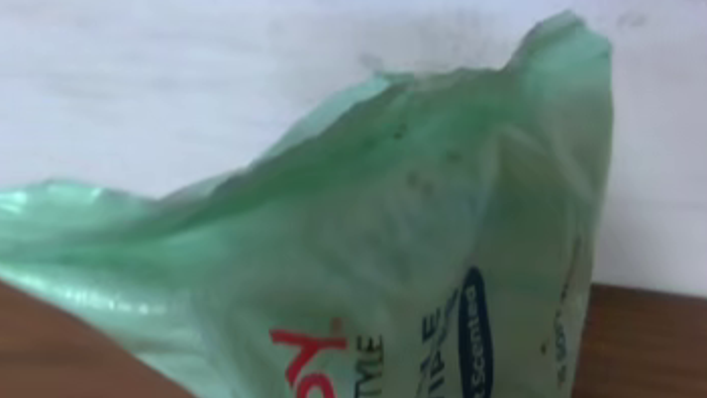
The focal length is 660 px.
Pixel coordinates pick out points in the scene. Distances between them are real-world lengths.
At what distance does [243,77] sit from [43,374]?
143 mm

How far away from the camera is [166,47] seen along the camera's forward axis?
0.21 m

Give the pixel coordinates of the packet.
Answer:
(358, 362)

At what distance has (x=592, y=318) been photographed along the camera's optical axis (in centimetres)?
27.5

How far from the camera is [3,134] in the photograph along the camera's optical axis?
25.3 cm

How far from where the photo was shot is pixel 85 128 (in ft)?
0.80

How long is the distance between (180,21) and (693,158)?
16.8cm

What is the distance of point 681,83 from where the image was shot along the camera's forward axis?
0.652 feet

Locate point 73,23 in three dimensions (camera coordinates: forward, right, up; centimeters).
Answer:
(20.8, -8.9, 5.6)

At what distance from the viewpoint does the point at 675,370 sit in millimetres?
261

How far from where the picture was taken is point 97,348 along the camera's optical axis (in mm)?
256

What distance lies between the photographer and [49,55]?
21.9 cm

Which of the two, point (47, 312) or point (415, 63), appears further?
point (47, 312)

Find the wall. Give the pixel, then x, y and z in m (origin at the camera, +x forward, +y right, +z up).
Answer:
(77,19), at (0.206, -0.087, 0.056)

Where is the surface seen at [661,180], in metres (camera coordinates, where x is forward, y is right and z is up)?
(0.228, 0.103, 0.006)

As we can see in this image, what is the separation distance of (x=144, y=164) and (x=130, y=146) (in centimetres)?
1.0

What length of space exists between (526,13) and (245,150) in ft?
0.35

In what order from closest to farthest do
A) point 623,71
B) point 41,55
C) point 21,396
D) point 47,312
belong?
point 623,71, point 41,55, point 21,396, point 47,312

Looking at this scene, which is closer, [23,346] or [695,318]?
[23,346]
